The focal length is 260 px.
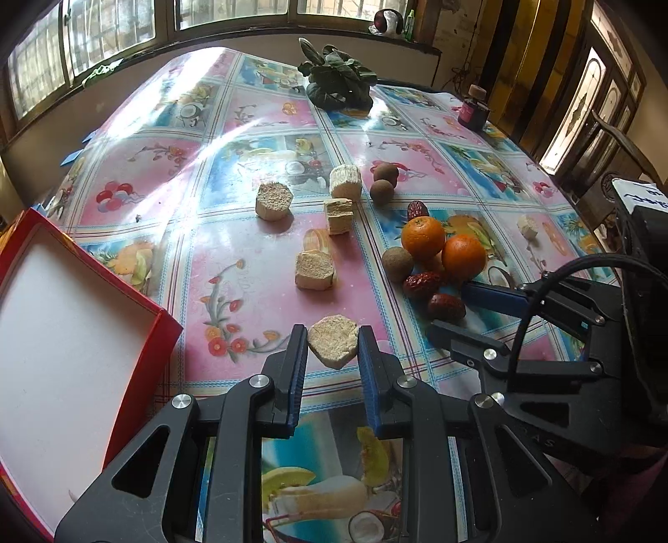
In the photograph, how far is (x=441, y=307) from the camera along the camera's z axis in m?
0.15

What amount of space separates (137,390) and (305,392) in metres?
0.09

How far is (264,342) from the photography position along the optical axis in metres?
0.14

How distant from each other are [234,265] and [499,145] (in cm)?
50.4

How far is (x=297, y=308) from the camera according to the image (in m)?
0.16

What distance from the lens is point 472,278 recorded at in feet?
0.57

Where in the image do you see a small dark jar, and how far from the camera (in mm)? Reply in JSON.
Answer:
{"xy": [472, 110], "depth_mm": 364}

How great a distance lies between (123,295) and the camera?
134mm

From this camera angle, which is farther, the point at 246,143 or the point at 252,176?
the point at 246,143

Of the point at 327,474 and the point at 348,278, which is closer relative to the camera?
the point at 327,474

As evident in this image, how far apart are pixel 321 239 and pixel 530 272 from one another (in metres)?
0.21

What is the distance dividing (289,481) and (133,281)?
0.17 m

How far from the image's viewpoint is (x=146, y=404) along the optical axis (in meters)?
0.10

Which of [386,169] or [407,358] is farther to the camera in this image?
[386,169]

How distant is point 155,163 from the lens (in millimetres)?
218

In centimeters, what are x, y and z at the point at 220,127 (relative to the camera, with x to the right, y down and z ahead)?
(-14.5, -19.0, 27.6)

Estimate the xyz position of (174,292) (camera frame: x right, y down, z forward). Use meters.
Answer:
(-0.108, 0.013, 0.154)

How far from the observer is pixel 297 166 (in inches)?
9.44
